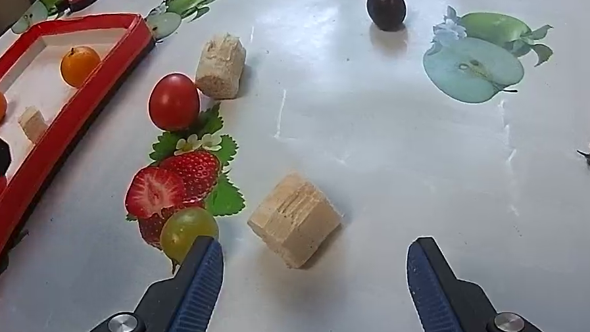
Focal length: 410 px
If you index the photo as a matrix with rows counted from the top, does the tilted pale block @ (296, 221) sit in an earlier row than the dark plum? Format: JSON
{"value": "no"}
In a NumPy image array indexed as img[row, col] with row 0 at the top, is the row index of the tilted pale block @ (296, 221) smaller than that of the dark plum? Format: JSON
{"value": "no"}
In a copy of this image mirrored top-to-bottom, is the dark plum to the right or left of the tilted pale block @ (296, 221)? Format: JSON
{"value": "right"}
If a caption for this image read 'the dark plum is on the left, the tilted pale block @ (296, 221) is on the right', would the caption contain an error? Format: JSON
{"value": "yes"}
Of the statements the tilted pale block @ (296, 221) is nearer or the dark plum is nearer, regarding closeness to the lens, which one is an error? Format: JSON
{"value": "the dark plum is nearer"}
